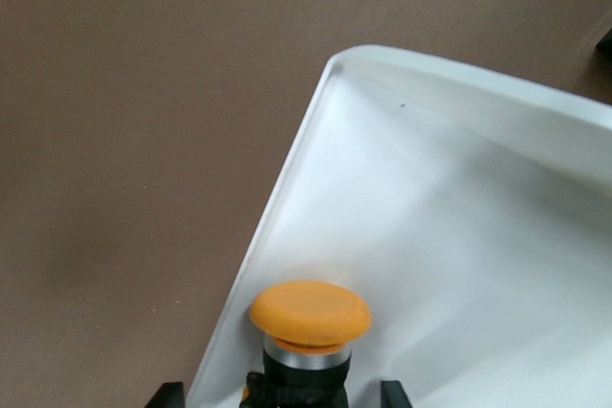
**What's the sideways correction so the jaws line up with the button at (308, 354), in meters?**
right by 0.011 meters

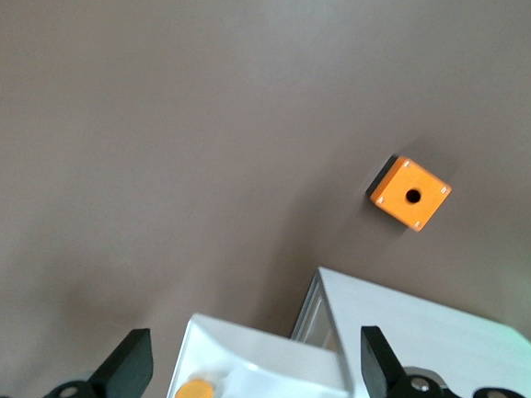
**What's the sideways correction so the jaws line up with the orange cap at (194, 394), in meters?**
left by 0.073 meters

